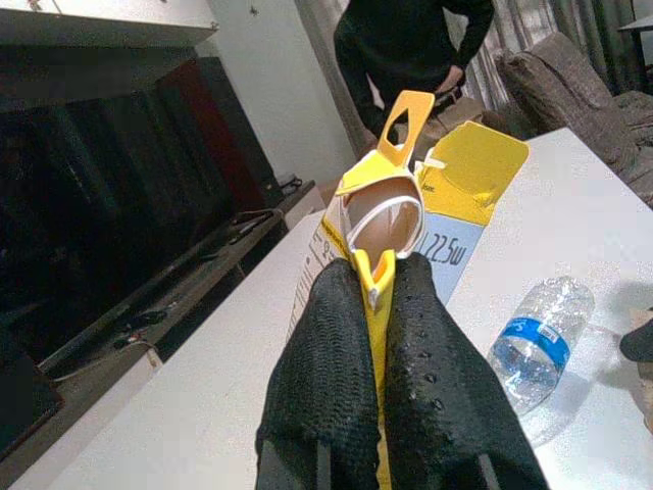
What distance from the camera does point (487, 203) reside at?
12.9 centimetres

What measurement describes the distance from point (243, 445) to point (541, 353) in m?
0.29

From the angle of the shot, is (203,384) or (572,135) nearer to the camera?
(203,384)

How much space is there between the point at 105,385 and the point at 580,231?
1.06m

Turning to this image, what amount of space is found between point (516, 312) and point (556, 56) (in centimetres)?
119.1

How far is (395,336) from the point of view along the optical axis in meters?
0.07

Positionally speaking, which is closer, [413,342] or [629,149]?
[413,342]

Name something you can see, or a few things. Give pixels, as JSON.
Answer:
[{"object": "person", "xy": [408, 51]}]

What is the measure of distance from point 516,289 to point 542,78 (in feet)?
3.09

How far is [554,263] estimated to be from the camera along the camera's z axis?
0.46 metres

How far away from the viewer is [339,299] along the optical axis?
0.245 feet

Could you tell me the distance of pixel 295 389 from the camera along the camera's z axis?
61 millimetres

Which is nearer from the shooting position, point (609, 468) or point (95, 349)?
point (609, 468)

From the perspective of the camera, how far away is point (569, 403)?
295 mm

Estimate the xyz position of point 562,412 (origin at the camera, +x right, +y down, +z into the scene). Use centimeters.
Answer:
(16.4, 11.8, 29.1)

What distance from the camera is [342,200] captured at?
10.4cm

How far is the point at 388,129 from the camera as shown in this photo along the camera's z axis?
11.4 centimetres

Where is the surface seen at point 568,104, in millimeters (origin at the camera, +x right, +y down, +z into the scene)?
(685, -401, 1179)
